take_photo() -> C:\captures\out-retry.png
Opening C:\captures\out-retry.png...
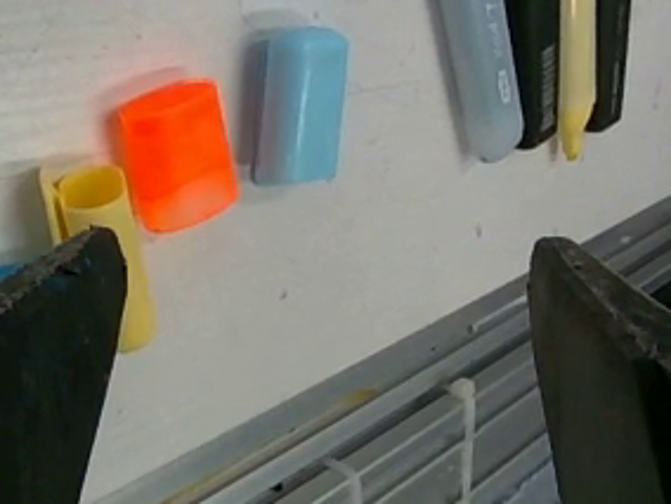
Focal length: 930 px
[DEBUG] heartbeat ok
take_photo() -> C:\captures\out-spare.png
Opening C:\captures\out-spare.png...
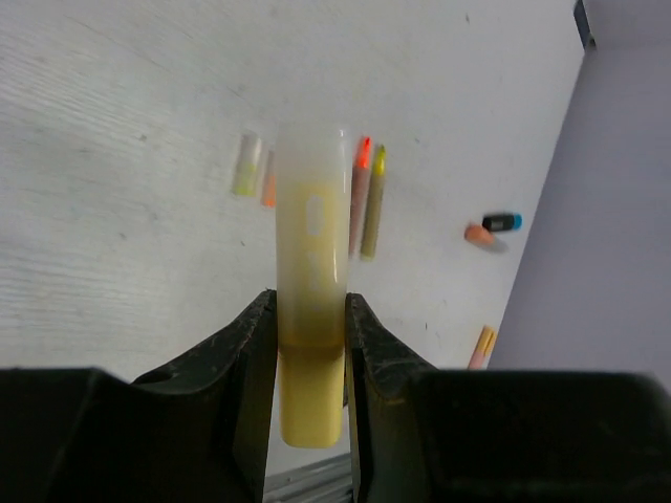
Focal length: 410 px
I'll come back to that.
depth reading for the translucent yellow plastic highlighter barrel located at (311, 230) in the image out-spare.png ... 0.128 metres
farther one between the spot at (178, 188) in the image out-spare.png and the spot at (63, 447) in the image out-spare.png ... The spot at (178, 188) in the image out-spare.png
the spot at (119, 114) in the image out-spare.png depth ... 0.214 metres
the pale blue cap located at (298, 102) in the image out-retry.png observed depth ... 0.238 metres
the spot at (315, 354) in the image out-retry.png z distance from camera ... 0.299 metres
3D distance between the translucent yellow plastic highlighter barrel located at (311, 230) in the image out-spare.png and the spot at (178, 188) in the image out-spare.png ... 0.149 metres
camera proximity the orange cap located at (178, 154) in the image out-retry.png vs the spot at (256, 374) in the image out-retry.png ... The orange cap located at (178, 154) in the image out-retry.png
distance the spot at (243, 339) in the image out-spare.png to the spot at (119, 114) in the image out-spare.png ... 0.174 metres
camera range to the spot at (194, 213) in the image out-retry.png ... 0.227 metres
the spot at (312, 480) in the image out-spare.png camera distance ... 0.438 metres
